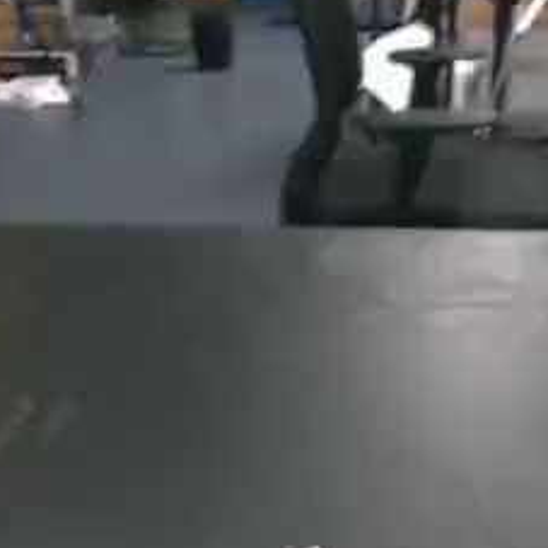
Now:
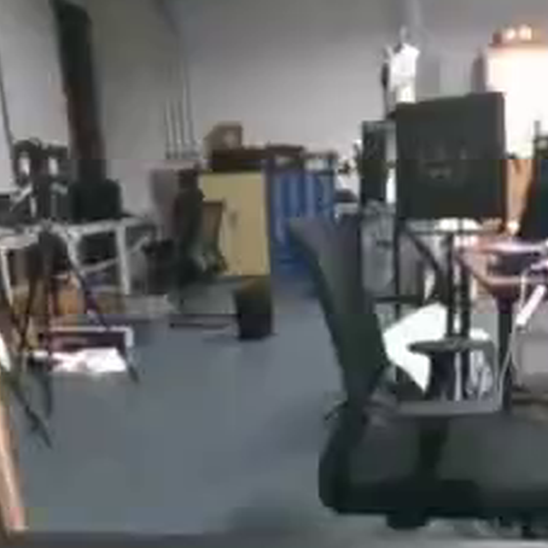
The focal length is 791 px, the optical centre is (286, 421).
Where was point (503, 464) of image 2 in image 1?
[490, 194]
